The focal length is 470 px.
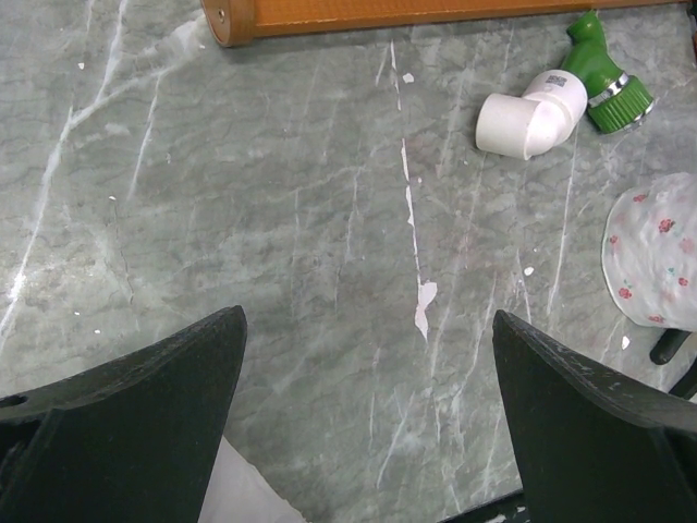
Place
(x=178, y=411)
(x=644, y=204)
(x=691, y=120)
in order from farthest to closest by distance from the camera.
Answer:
(x=691, y=120) > (x=644, y=204) > (x=178, y=411)

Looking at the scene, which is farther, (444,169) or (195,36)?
(444,169)

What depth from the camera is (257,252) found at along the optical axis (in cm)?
23.2

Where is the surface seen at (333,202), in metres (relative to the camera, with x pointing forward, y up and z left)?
(0.250, 0.031, 0.007)

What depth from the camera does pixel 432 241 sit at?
27.2 centimetres

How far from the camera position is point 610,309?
1.075ft

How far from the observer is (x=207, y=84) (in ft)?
0.754

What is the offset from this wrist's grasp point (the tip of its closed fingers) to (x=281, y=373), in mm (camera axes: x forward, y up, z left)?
(83, -36, 38)

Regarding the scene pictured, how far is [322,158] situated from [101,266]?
11.5 cm

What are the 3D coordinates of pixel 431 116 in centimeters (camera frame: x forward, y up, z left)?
(28.0, 8.7, -5.0)

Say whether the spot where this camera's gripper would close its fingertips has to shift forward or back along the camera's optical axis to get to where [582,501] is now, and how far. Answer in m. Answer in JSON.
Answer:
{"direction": "back", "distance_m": 0.067}

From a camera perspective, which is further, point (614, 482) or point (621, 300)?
point (621, 300)

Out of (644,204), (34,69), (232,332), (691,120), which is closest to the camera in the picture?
(232,332)

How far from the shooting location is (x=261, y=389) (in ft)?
0.747

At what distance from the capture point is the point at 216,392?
0.410ft

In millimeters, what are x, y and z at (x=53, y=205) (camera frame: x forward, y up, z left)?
(201, 23, 120)

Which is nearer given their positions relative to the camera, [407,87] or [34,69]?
[34,69]

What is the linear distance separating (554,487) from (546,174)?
260mm

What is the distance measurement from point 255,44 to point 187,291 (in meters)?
0.128

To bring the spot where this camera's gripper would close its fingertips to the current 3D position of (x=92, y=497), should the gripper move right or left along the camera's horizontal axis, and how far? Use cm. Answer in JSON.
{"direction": "left", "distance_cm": 4.5}

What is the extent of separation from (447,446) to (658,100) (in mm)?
333

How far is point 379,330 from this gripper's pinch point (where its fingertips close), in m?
0.107

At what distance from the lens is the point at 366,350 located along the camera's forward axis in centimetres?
25.0

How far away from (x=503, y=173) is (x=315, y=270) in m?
0.144

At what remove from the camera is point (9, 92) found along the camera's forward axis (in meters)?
0.199

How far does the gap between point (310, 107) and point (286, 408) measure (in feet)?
0.504

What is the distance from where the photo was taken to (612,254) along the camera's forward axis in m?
0.327
